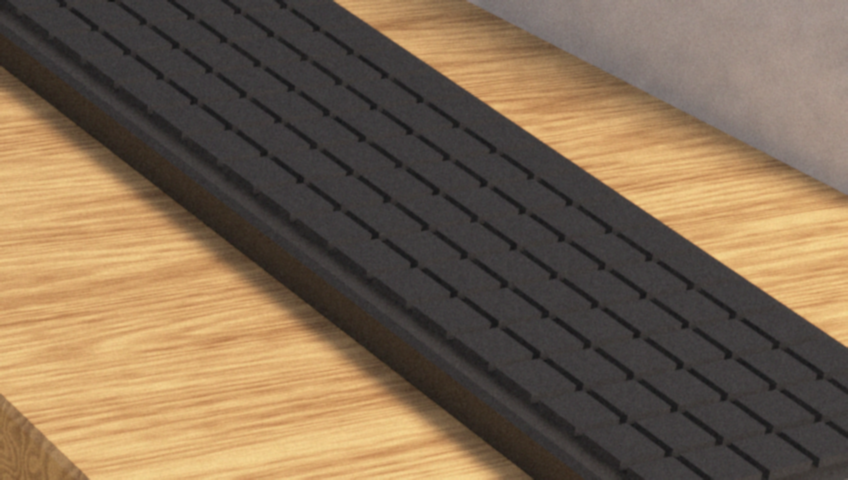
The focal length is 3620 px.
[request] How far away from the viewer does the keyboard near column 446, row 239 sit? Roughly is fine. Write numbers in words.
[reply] one hundred seven centimetres
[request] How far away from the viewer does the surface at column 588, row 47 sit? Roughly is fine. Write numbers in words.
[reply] one hundred twenty-six centimetres
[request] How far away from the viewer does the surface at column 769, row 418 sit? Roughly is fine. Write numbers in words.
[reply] one hundred centimetres
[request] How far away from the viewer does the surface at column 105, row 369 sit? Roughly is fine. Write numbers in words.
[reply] ninety-nine centimetres
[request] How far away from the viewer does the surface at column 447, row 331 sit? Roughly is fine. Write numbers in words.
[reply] one hundred two centimetres
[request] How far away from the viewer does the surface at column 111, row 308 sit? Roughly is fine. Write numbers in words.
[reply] one hundred three centimetres
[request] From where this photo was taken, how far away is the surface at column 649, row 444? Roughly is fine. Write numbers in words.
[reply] ninety-eight centimetres
